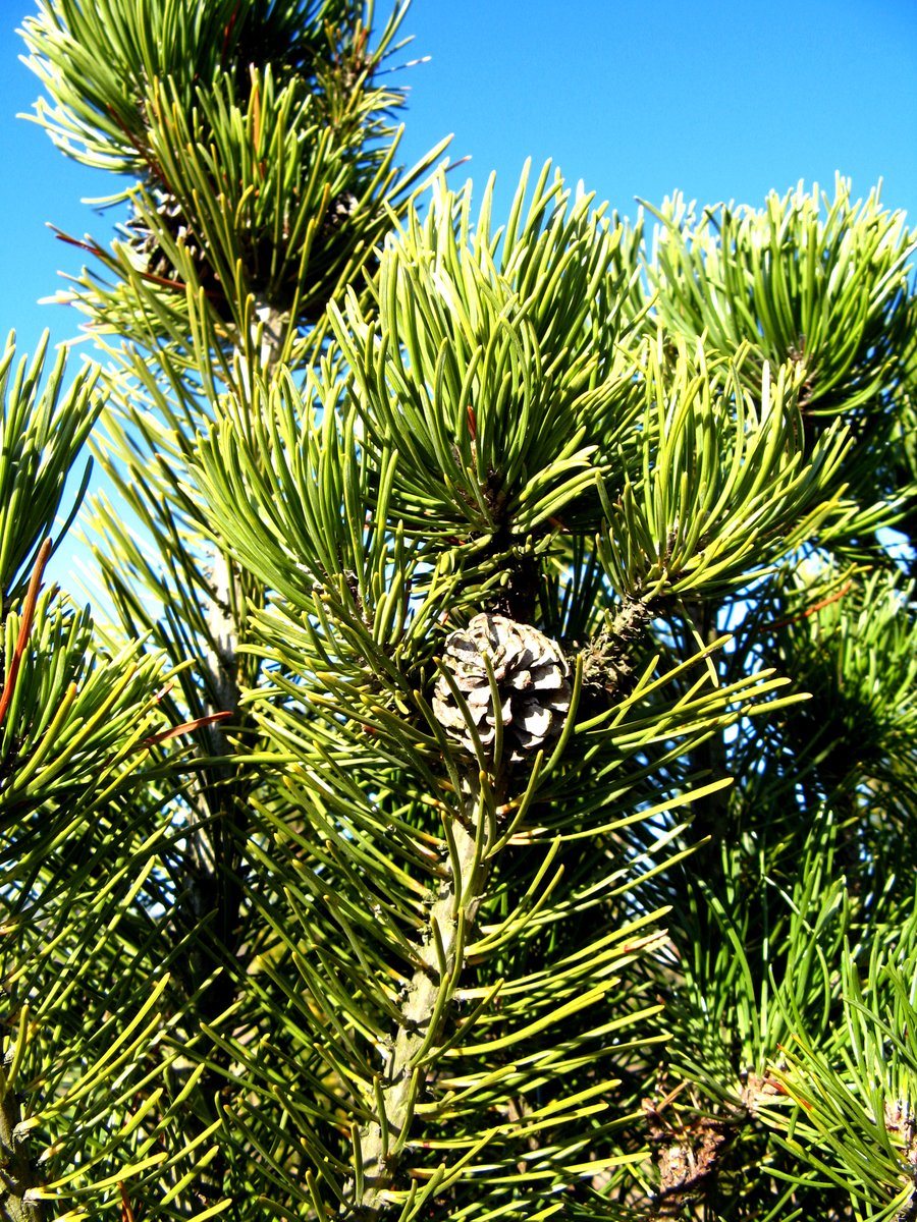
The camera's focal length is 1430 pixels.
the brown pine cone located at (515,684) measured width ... 4 centimetres
